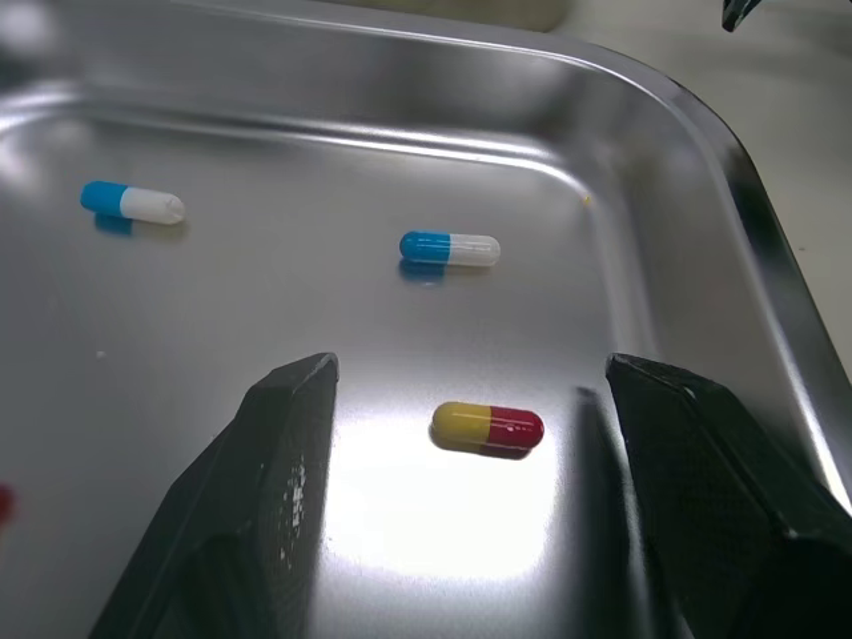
estimated depth of the blue-white capsule seen at (430, 246):
0.119 m
the red-yellow capsule seen at (457, 422) tip-to-tip length:
0.021 m
the red-yellow capsule seen at (457, 422) distance from lens:
0.098 m
